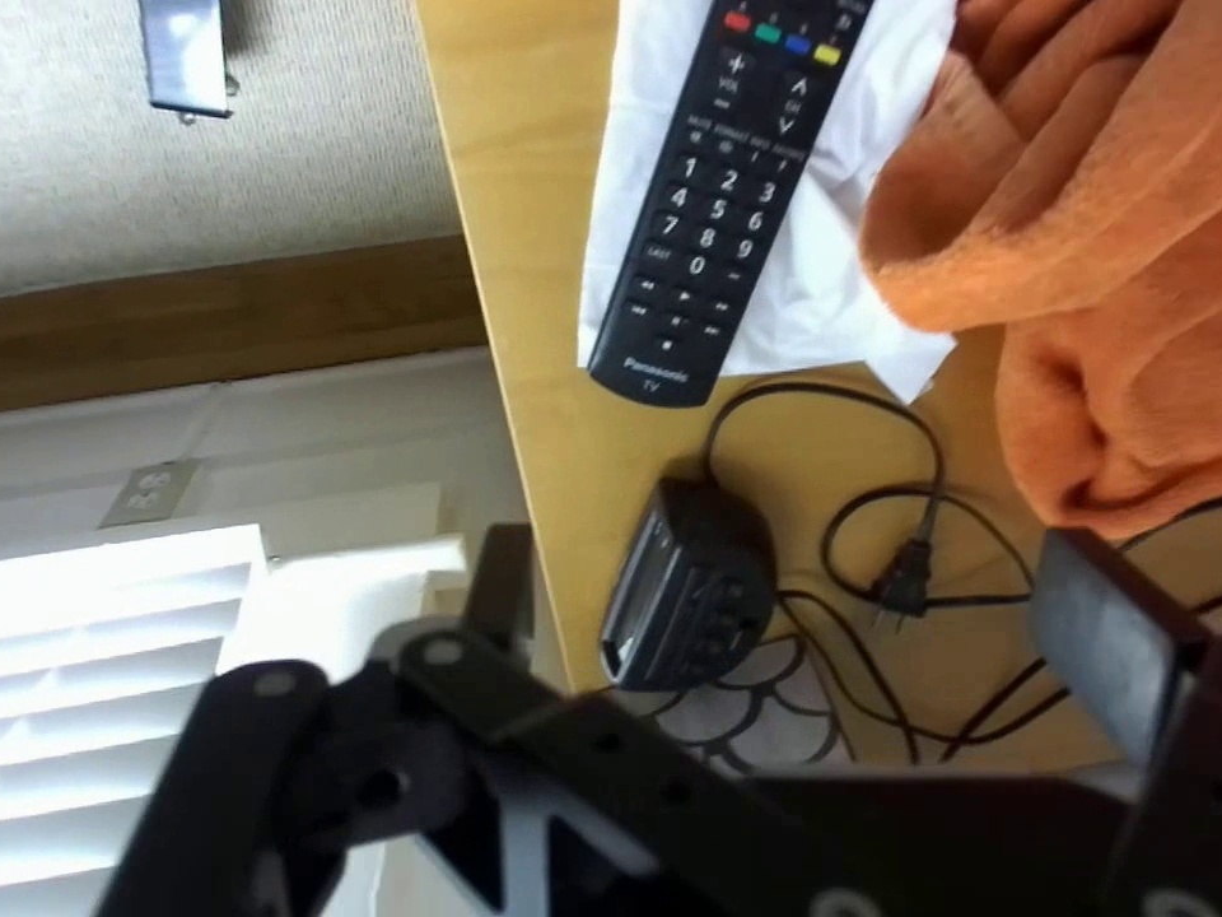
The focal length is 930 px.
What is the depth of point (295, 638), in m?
0.693
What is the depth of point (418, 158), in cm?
109.1
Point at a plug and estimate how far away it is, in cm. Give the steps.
Location: (900, 583)
Endpoints: (896, 613), (906, 542)
Apparent span = √((906 − 896)² + (613 − 542)²) = 72 px
Real span ≈ 3.4 cm
Depth = focal length × real span / apparent span = 930 × 3.4 / 72 = 43.9 cm
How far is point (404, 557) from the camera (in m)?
0.745
